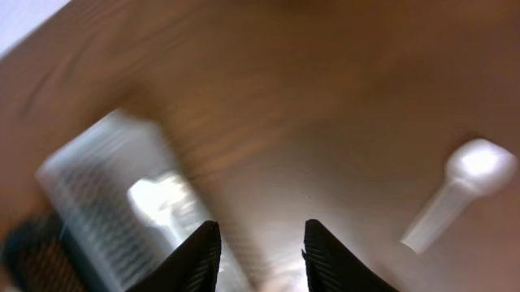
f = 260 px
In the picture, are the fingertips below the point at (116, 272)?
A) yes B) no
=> B
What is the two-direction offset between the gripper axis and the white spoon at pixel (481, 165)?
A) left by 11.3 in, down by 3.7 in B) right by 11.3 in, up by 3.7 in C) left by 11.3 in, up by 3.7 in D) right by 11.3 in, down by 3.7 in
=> D
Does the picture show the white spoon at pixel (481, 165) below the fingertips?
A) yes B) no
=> B
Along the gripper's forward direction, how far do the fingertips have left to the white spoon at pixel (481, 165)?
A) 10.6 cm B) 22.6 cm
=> B
